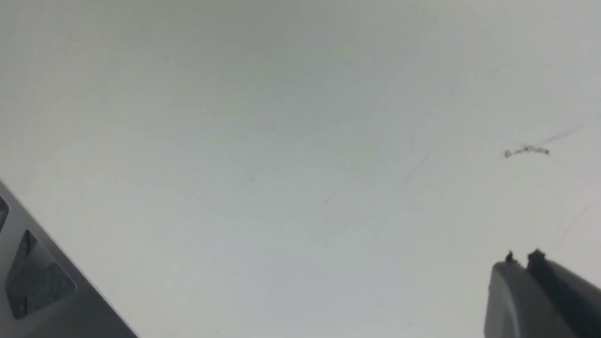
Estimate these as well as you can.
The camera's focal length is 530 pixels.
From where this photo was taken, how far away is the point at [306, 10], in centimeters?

roughly 26 cm

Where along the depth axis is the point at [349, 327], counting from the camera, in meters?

roughly 0.24 m

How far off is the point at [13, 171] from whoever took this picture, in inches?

roughly 13 in

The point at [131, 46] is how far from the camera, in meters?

roughly 0.31 m

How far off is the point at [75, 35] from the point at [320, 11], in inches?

roughly 6 in

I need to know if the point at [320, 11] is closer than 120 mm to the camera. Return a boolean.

false

